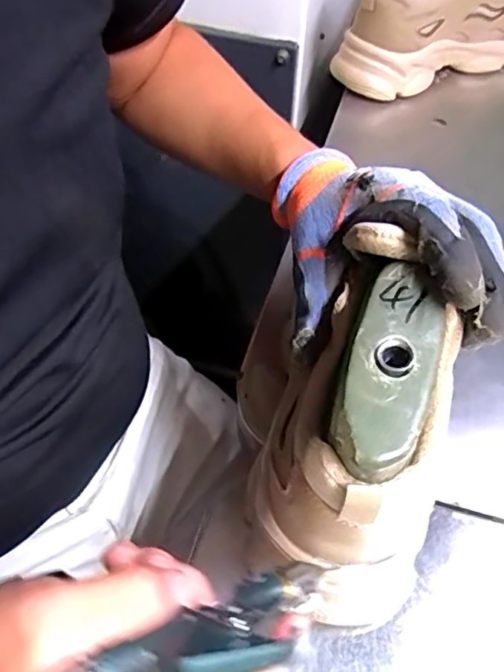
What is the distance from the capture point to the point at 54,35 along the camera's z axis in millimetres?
244

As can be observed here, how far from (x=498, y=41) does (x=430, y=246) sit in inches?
22.44

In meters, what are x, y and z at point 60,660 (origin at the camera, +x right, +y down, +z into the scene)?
(-0.060, 0.103, 0.175)

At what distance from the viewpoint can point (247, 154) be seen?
1.211 feet

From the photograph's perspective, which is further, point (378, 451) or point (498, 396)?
point (498, 396)

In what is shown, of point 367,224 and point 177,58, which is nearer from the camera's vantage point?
point 367,224

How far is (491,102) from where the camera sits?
664mm

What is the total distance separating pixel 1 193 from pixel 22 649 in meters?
0.173

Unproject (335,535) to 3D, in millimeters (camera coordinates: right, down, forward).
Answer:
(36, 85, 234)

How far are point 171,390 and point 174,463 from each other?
0.220ft

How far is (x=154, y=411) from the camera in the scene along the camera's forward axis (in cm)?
45.6

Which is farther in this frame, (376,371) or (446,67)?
(446,67)

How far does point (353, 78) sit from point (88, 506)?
1.711 feet

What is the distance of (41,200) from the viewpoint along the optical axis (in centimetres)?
25.3

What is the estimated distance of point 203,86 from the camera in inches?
15.86

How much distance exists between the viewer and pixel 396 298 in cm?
24.4

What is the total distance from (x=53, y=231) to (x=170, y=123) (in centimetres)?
17.9

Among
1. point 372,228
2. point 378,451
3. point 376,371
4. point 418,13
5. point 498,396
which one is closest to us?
point 378,451

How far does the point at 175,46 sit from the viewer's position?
41.7 centimetres

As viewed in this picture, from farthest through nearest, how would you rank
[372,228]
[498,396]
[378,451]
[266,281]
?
[266,281], [498,396], [372,228], [378,451]

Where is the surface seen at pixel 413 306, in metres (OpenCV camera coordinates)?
(0.071, -0.013, 0.241)

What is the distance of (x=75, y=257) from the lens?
0.285 meters

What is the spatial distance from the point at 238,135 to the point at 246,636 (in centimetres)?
30.3
